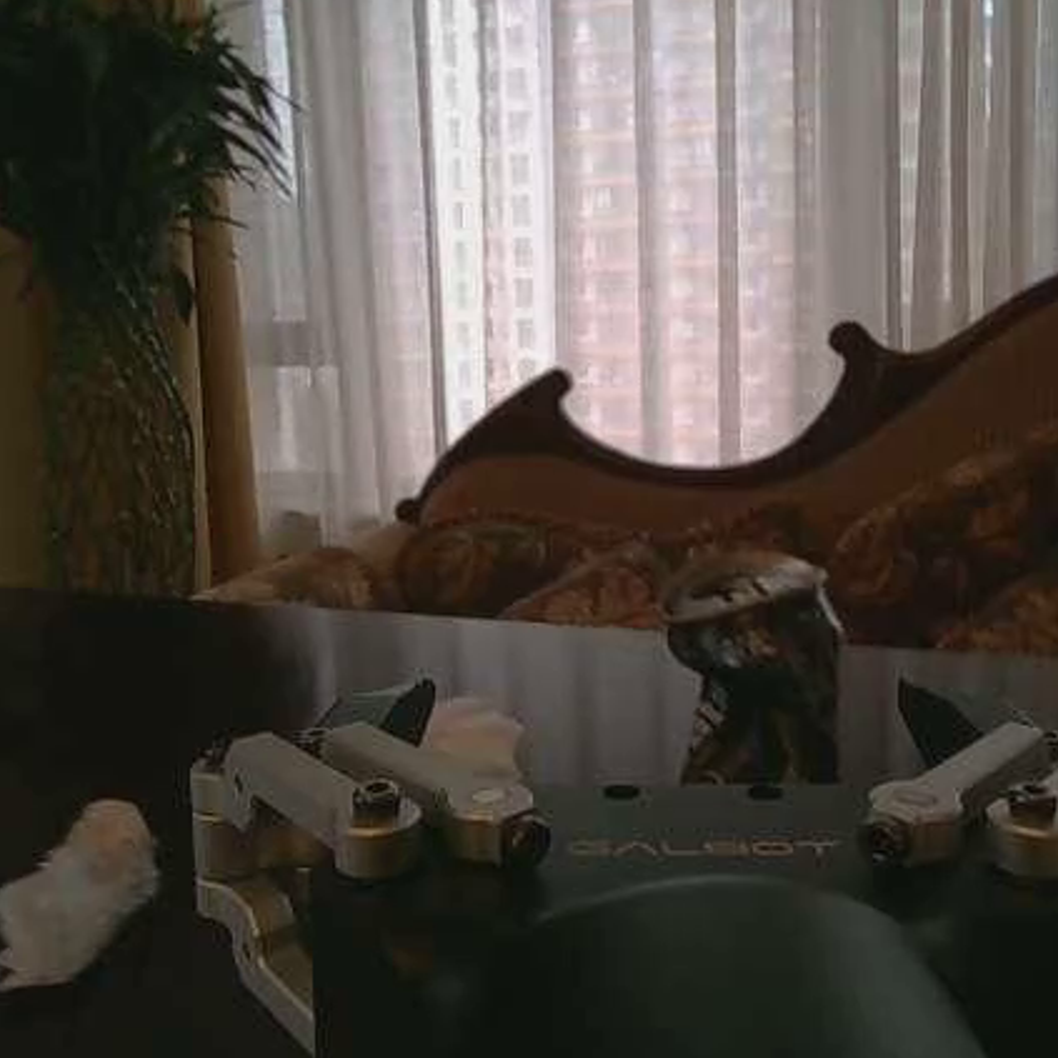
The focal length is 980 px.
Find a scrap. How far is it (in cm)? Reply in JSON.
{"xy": [71, 889], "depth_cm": 28.9}
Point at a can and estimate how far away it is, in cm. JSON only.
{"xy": [756, 621], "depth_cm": 29.5}
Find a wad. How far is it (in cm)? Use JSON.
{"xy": [476, 734], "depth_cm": 35.5}
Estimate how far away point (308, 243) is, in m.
2.618
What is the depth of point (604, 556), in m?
1.576
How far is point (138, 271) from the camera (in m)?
1.979
